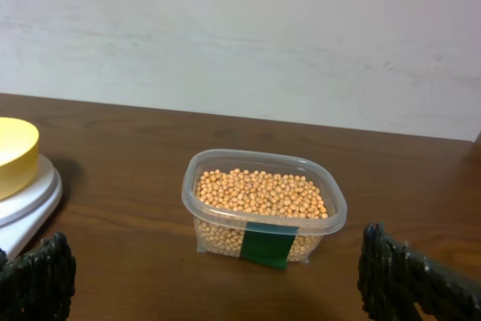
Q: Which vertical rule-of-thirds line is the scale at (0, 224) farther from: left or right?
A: right
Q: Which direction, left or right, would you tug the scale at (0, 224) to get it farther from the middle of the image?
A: left
